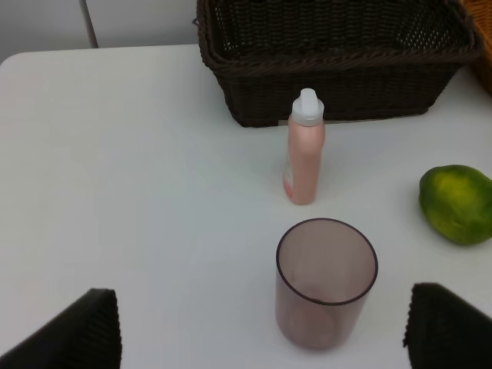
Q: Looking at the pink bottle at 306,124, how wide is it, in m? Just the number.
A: 0.030
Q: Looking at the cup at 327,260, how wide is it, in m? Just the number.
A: 0.064
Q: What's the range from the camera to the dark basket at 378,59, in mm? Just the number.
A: 465
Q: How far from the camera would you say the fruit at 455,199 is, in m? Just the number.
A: 0.412
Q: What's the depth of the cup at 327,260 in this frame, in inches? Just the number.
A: 14.5
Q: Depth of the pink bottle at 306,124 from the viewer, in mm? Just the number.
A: 408
